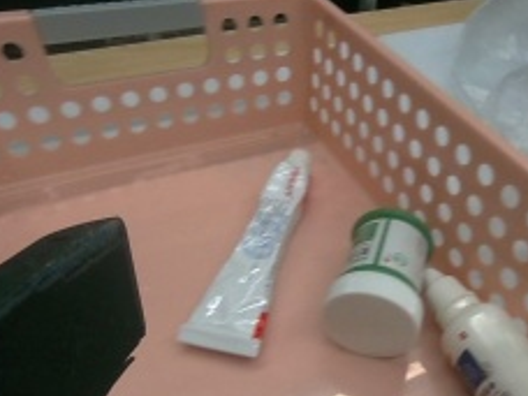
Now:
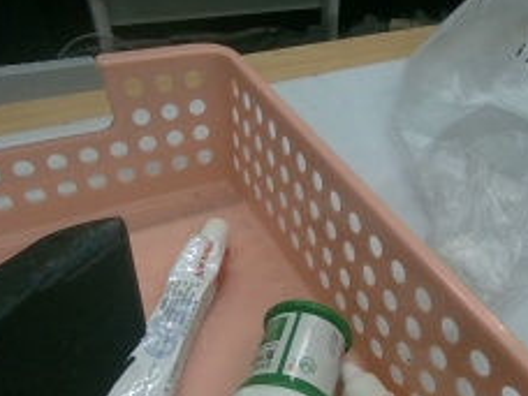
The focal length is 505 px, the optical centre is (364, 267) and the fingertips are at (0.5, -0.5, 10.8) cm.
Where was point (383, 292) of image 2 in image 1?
[467, 200]
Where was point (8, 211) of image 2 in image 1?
[114, 140]
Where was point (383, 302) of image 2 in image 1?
[467, 210]
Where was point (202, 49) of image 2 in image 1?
out of view
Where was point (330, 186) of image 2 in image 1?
[417, 105]
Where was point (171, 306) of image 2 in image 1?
[266, 218]
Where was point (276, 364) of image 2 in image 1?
[372, 257]
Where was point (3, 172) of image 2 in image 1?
[114, 101]
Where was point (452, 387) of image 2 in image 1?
out of view
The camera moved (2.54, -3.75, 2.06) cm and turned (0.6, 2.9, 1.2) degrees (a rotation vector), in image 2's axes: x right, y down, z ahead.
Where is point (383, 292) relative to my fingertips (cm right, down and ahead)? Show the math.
Match in image 1: (467, 200)
Lens distortion: small
With the camera's turn undone = (467, 200) rotated by (-0.6, -2.9, -1.2) degrees = (439, 204)
Shift in y = 204 - 292 = -88 px
Pixels from centre = 204 - 267 = -63 px
Depth = (focal length * move down - pixels from centre * move ahead) / shift = (505 * (-3.75) - (-63) * 2.06) / (-88) = (-1893.75 - (-129.78)) / (-88) = -1763.97 / (-88) = 20.0 cm
Right of the camera = (x - centre x) * depth / focal length = (383 - 364) * 20.0 / 505 = 0.8 cm
Down from the camera = (y - centre y) * depth / focal length = (292 - 267) * 20.0 / 505 = 1.0 cm
From the fingertips = (right, down, depth) - fingertips = (0.8, 1.0, 20.0) - (0.5, -0.5, 10.8) = (0.3, 1.5, 9.2) cm
Would closing now pinch that exact spot? no
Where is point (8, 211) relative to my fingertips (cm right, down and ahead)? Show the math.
Match in image 1: (114, 140)
Lens distortion: small
With the camera's turn undone = (114, 140) rotated by (-0.6, -2.9, -1.2) degrees = (79, 148)
Shift in x = 79 - 8 = 71 px
Pixels from centre = 79 - 364 = -285 px
Depth = (focal length * move right - pixels from centre * move ahead) / shift = (505 * 2.54 - (-285) * 2.06) / 71 = (1282.7 - (-587.1)) / 71 = 1869.8 / 71 = 26.3 cm
Right of the camera ≈ -18.8 cm
Down from the camera ≈ -2.9 cm
From the fingertips = (right, down, depth) - fingertips = (-18.8, -2.9, 26.3) - (0.5, -0.5, 10.8) = (-19.3, -2.4, 15.5) cm
Would closing now pinch that exact spot? no
